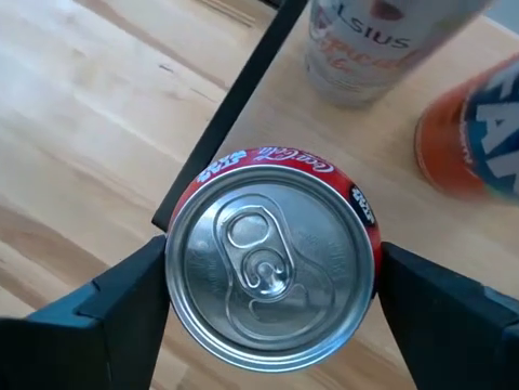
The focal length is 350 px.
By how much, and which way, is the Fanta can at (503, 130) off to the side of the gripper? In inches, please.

right 3.1 in

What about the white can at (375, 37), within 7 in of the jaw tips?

yes

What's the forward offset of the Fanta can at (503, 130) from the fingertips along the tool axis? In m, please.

about 0.026 m

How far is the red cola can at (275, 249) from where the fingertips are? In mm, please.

about 18 mm

